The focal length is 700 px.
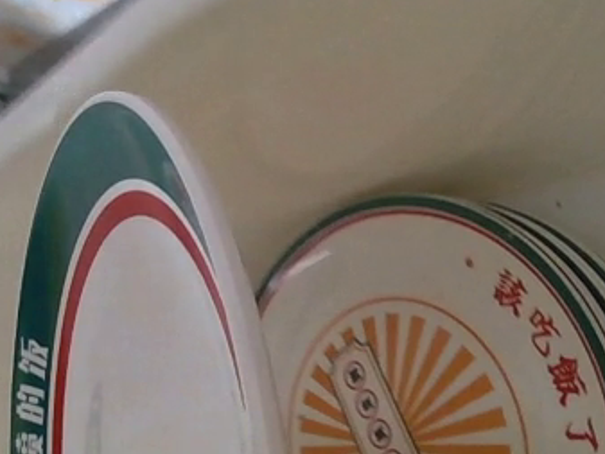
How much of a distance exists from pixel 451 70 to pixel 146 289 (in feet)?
0.63

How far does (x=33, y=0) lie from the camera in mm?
584

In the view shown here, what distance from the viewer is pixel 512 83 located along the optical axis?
0.29 metres

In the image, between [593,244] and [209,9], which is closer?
[209,9]

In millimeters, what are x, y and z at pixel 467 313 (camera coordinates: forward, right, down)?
(239, 56, 30)

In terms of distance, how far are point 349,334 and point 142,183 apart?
0.536ft

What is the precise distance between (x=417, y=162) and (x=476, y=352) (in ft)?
0.29

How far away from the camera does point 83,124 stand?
0.14 m

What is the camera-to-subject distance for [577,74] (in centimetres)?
27.2

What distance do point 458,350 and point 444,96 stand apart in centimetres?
10.7

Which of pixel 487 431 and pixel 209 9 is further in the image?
pixel 487 431

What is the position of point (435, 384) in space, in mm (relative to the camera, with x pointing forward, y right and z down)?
(247, 47, 56)

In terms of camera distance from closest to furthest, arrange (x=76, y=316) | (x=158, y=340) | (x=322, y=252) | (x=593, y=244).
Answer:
(x=158, y=340) → (x=76, y=316) → (x=593, y=244) → (x=322, y=252)

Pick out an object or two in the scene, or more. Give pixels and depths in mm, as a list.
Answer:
- stacked plates [435, 406]: 246 mm

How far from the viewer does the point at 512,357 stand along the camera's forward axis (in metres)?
0.23

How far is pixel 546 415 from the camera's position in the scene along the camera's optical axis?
0.21m

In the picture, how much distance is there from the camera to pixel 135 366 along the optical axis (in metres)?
0.15

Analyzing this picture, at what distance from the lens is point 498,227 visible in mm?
226
